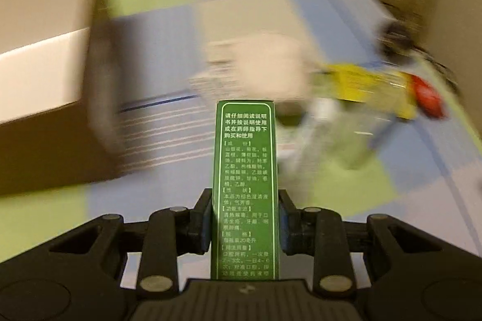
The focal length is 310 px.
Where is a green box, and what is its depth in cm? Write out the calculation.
Position in the image: (244, 197)
Endpoints: (213, 190), (277, 190)
Apparent size = 277 − 213 = 64 px
Real size ≈ 2.8 cm
Depth = focal length × real size / apparent size = 310 × 2.8 / 64 = 13.6 cm
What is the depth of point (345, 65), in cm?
36.9
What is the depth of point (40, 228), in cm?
23.6
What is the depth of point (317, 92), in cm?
34.7
